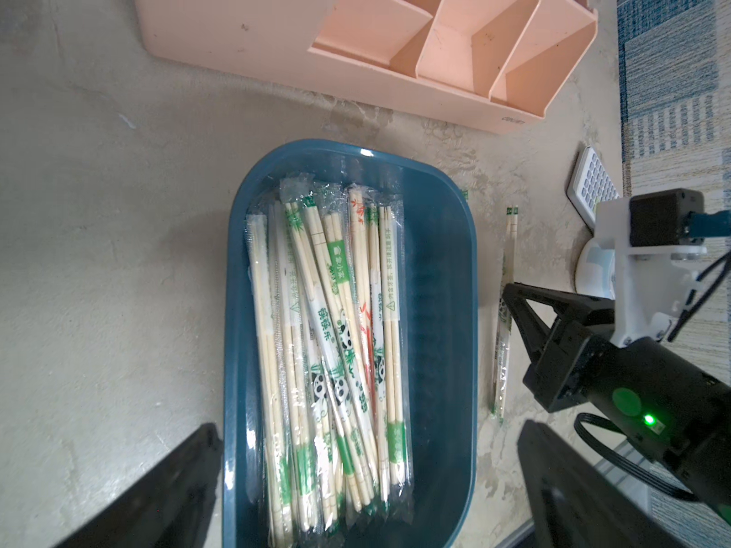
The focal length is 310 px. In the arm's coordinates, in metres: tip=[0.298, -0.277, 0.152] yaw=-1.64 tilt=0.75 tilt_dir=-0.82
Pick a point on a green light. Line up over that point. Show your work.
Green light: pixel (648, 419)
Going straight down, the gripper lands at: (279, 363)
Gap right in the picture ≈ 0.185 m
Gap up in the picture ≈ -0.030 m
Picture right, in the arm's axes = (cos(yaw), sin(yaw)) = (cos(-1.64), sin(-1.64)) = (-0.069, -0.998)
Picture up, in the arm's axes = (-sin(yaw), cos(yaw)) = (0.998, -0.069)
Move = gap right * picture right + gap up * picture up = 0.185 * (-0.069, -0.998) + (-0.030) * (0.998, -0.069) = (-0.043, -0.183) m
Target = tip + move = (0.298, -0.277) + (-0.043, -0.183) = (0.255, -0.460) m
Distance to move = sqrt((-0.043)^2 + (-0.183)^2) = 0.188 m
Lined up already (within 0.02 m)? 0.188 >= 0.02, so no
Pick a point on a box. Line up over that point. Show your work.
Box: pixel (440, 332)
Going straight down, the gripper lands at: (279, 363)
Gap right in the picture ≈ 0.121 m
Gap up in the picture ≈ 0.009 m
Picture right, in the arm's axes = (cos(yaw), sin(yaw)) = (cos(-1.64), sin(-1.64)) = (-0.069, -0.998)
Picture up, in the arm's axes = (-sin(yaw), cos(yaw)) = (0.998, -0.069)
Move = gap right * picture right + gap up * picture up = 0.121 * (-0.069, -0.998) + 0.009 * (0.998, -0.069) = (0.001, -0.121) m
Target = tip + move = (0.298, -0.277) + (0.001, -0.121) = (0.299, -0.398) m
Distance to move = sqrt(0.001^2 + (-0.121)^2) = 0.121 m
Lined up already (within 0.02 m)? 0.121 >= 0.02, so no
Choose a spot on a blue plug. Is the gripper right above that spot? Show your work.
Blue plug: pixel (710, 223)
Going straight down, the gripper lands at: (279, 363)
Gap right in the picture ≈ 0.213 m
Gap up in the picture ≈ 0.079 m
Picture right, in the arm's axes = (cos(yaw), sin(yaw)) = (cos(-1.64), sin(-1.64)) = (-0.069, -0.998)
Picture up, in the arm's axes = (-sin(yaw), cos(yaw)) = (0.998, -0.069)
Move = gap right * picture right + gap up * picture up = 0.213 * (-0.069, -0.998) + 0.079 * (0.998, -0.069) = (0.064, -0.218) m
Target = tip + move = (0.298, -0.277) + (0.064, -0.218) = (0.362, -0.495) m
Distance to move = sqrt(0.064^2 + (-0.218)^2) = 0.227 m
Lined up (within 0.02 m)? 0.227 >= 0.02, so no
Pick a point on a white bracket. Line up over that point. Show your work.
White bracket: pixel (625, 256)
Going straight down, the gripper lands at: (279, 363)
Gap right in the picture ≈ 0.191 m
Gap up in the picture ≈ 0.061 m
Picture right, in the arm's axes = (cos(yaw), sin(yaw)) = (cos(-1.64), sin(-1.64)) = (-0.069, -0.998)
Picture up, in the arm's axes = (-sin(yaw), cos(yaw)) = (0.998, -0.069)
Move = gap right * picture right + gap up * picture up = 0.191 * (-0.069, -0.998) + 0.061 * (0.998, -0.069) = (0.048, -0.195) m
Target = tip + move = (0.298, -0.277) + (0.048, -0.195) = (0.346, -0.472) m
Distance to move = sqrt(0.048^2 + (-0.195)^2) = 0.201 m
Lined up already (within 0.02 m)? 0.201 >= 0.02, so no
